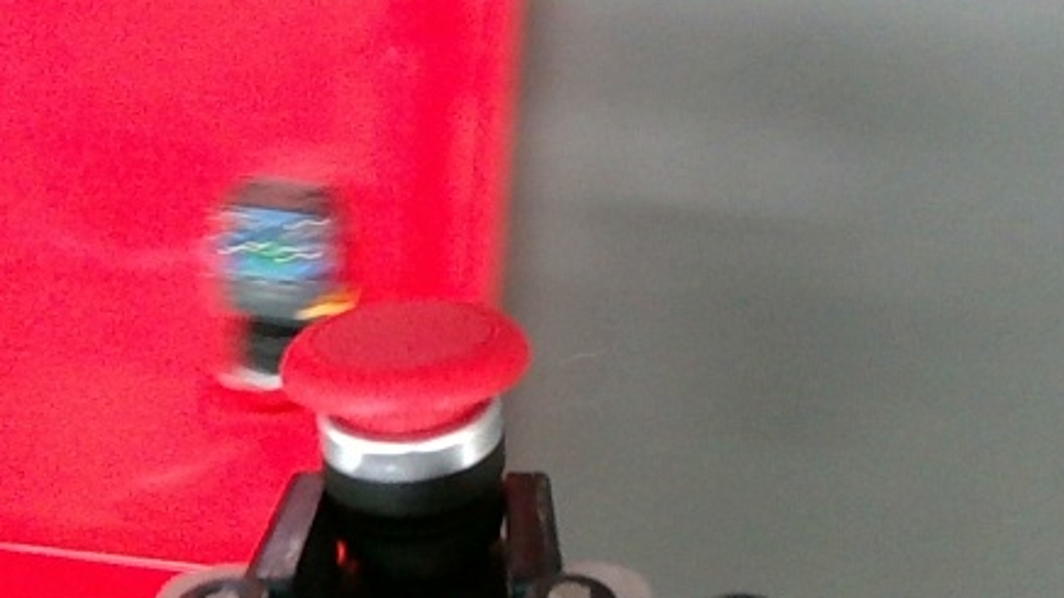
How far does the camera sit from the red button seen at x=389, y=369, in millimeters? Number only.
142
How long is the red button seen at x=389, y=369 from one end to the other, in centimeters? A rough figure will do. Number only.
4
